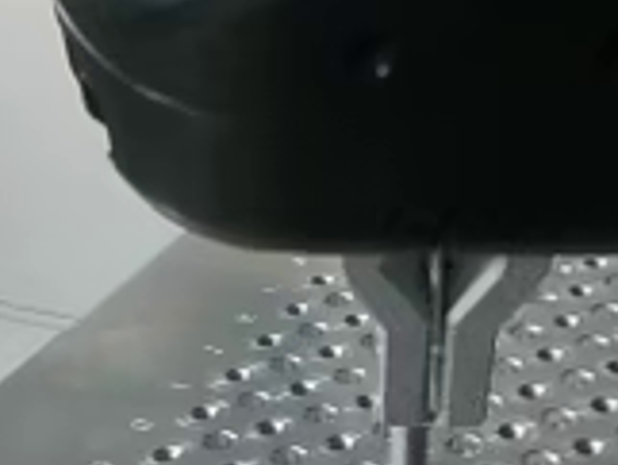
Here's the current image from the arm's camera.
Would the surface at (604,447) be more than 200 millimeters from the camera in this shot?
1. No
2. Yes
2
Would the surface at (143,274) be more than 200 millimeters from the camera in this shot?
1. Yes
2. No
1
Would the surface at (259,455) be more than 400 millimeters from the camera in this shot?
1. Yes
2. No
2
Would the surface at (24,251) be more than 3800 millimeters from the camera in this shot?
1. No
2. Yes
1
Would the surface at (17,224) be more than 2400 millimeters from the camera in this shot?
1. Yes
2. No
2
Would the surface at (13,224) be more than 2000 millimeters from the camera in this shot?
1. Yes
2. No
2
